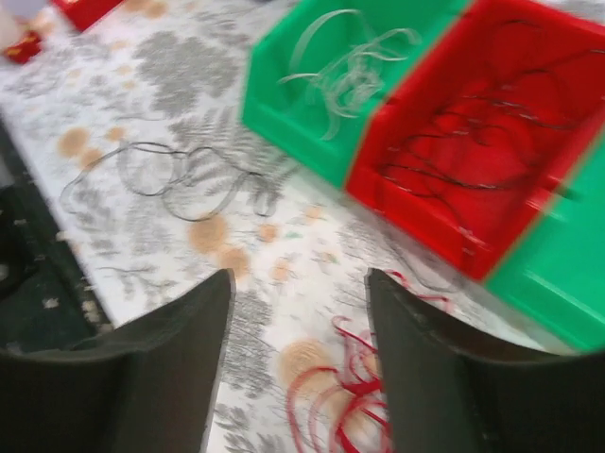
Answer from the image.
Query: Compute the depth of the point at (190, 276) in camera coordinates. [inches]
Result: The point at (190, 276) sits 12.7 in from the camera.
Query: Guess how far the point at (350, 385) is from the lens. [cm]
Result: Along the camera's viewing axis, the point at (350, 385) is 26.6 cm out.
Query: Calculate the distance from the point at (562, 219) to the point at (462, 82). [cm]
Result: The point at (562, 219) and the point at (462, 82) sit about 17.1 cm from each other.
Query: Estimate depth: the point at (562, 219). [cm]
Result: Seen from the camera, the point at (562, 219) lies at a depth of 20.0 cm.
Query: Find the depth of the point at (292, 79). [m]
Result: The distance from the camera to the point at (292, 79) is 0.339 m.
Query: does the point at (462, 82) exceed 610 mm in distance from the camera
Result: Nope
